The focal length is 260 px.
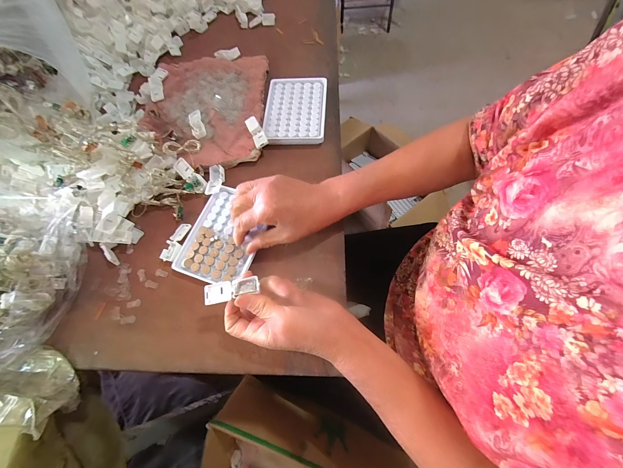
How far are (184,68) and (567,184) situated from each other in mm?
581

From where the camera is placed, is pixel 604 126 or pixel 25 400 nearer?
pixel 604 126

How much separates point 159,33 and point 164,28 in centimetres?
2.0

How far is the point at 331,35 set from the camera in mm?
515

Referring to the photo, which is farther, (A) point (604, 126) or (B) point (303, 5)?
(B) point (303, 5)

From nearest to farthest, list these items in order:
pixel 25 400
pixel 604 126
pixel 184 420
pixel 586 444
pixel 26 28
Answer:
pixel 586 444, pixel 604 126, pixel 25 400, pixel 26 28, pixel 184 420

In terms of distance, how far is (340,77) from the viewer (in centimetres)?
143.3

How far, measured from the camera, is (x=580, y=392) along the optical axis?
146mm

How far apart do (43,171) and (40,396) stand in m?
0.288

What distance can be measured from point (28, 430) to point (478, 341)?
42.2 centimetres

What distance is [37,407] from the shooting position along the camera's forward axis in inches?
10.28

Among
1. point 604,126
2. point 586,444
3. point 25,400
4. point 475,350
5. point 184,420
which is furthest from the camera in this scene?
point 184,420

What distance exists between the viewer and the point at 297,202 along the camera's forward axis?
290 mm

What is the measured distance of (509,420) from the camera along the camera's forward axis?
0.622 feet

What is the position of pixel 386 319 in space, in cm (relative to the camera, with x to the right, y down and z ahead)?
(12.4, 14.2, 43.7)

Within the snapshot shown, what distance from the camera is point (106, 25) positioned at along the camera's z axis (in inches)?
19.61

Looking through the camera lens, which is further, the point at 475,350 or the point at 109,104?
the point at 109,104

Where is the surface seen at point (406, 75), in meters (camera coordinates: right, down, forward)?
(0.529, -0.880, 1.463)

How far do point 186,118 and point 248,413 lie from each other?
53.7 centimetres

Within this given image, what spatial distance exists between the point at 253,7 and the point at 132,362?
2.223ft

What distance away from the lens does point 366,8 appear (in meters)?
1.535

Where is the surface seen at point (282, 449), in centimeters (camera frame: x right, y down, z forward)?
(-5.0, 36.5, 44.6)

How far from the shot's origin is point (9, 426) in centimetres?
25.3
